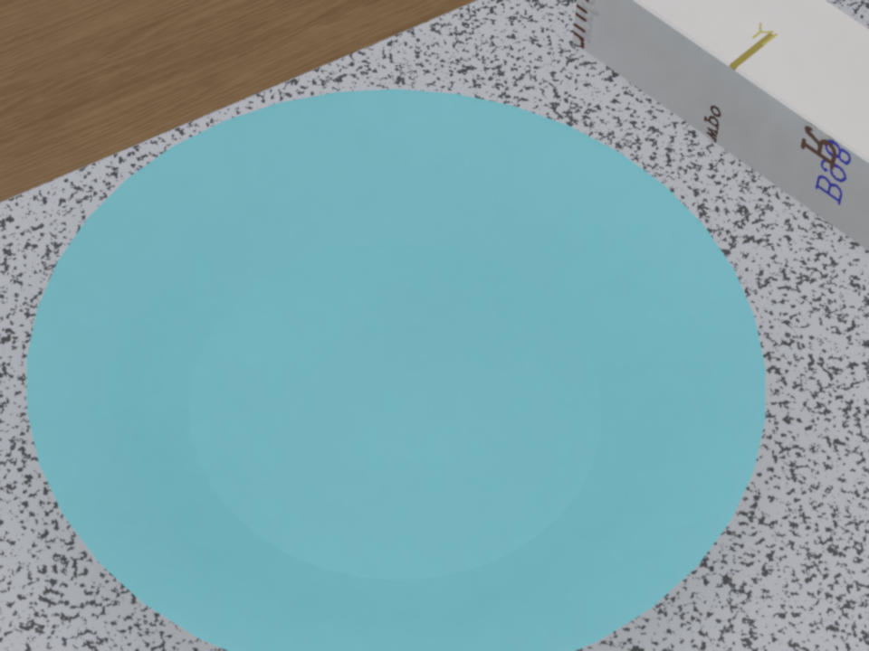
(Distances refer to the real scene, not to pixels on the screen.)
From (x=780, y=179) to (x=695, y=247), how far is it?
0.054 meters

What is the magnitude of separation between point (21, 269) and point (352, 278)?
0.096 m

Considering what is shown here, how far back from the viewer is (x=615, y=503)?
2.384 feet

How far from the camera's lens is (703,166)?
812 mm

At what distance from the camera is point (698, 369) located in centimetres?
74.6

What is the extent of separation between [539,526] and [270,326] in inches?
3.94

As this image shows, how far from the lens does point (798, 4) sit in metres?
0.805

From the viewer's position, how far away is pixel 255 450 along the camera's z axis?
0.738 metres

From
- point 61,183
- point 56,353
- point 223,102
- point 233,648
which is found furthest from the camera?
point 223,102

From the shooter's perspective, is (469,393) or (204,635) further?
(469,393)

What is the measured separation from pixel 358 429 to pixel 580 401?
2.48 inches

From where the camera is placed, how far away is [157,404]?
74.3 cm

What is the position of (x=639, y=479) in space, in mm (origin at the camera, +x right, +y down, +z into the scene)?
(56, 42, 730)

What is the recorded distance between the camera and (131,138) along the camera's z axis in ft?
5.743

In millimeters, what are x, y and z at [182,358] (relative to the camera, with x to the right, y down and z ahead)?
(-71, 9, 755)

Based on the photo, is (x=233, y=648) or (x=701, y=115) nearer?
(x=233, y=648)

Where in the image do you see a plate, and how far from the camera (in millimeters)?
(396, 381), 754 millimeters

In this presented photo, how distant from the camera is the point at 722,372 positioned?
0.741m
